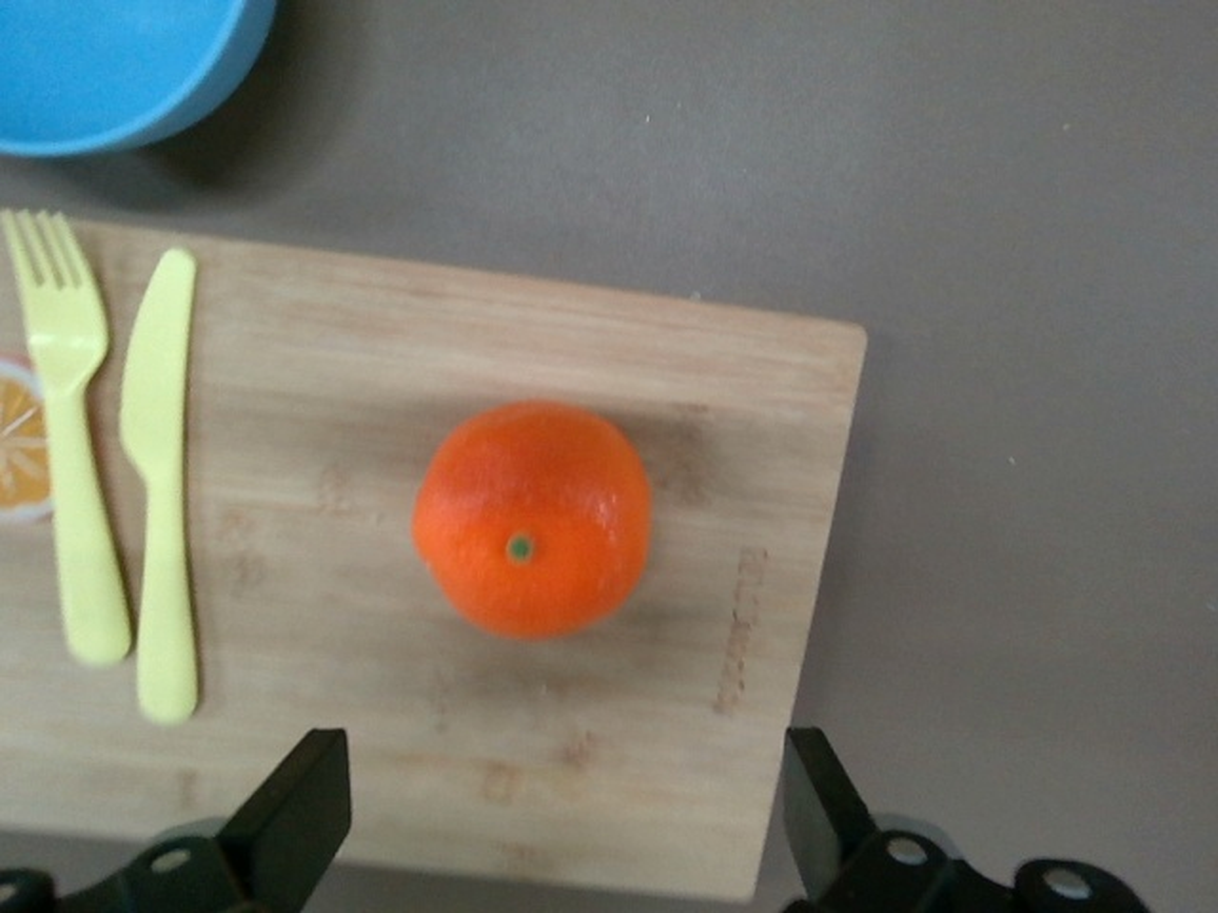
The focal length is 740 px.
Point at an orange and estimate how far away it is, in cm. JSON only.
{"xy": [535, 518], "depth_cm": 20.6}
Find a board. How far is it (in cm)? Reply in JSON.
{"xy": [429, 742], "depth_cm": 28.6}
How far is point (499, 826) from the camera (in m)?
0.295
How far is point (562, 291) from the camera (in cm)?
25.1
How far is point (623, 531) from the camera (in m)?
0.213
